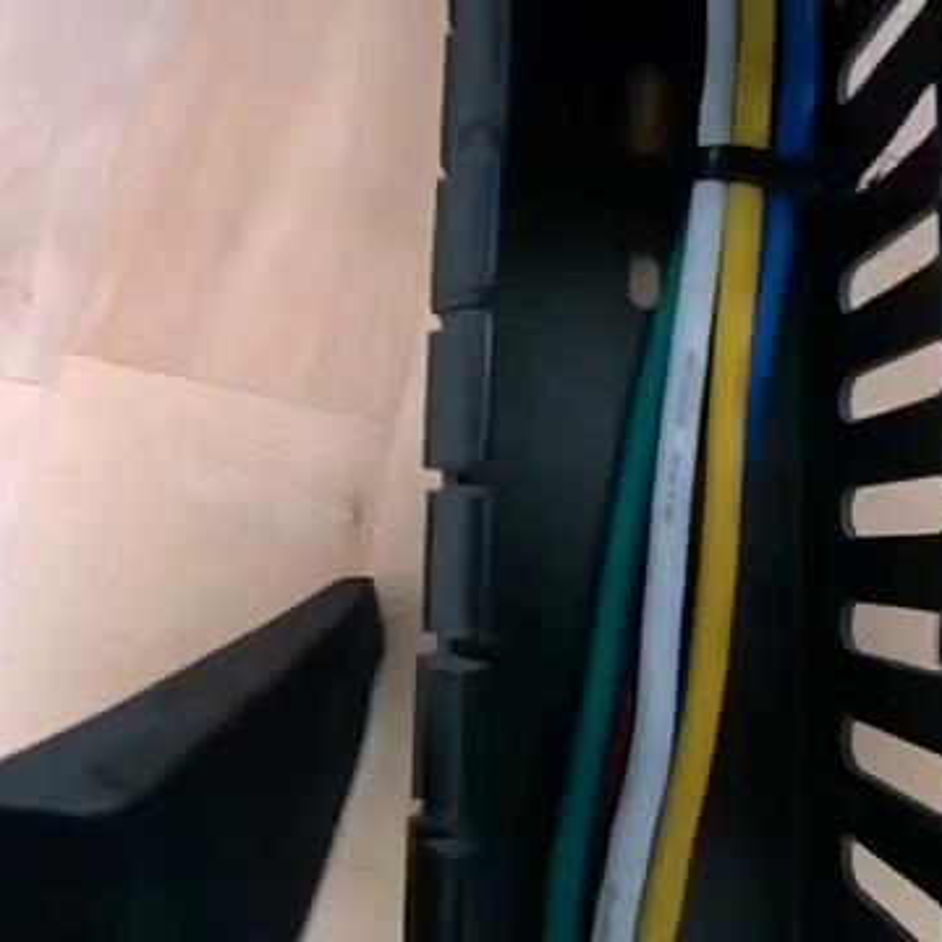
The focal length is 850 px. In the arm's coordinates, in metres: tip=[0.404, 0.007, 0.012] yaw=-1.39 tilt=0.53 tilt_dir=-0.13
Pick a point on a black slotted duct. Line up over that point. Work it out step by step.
Black slotted duct: pixel (794, 579)
Going straight down, the gripper lands at: (668, 628)
Gap right in the picture ≈ 0.019 m
Gap up in the picture ≈ 0.007 m
Picture right, in the arm's axes = (cos(yaw), sin(yaw)) = (cos(-1.39), sin(-1.39)) = (0.180, -0.984)
Picture up, in the arm's axes = (-sin(yaw), cos(yaw)) = (0.984, 0.180)
Move = gap right · picture right + gap up · picture up = 0.019 · (0.180, -0.984) + 0.007 · (0.984, 0.180) = (0.010, -0.017) m
Target = tip + move = (0.404, 0.007) + (0.010, -0.017) = (0.414, -0.010) m
Distance to move = √(0.010² + (-0.017)²) = 0.01972 m
Lined up before moving (within 0.02 m)? 0.01972 < 0.02, so yes
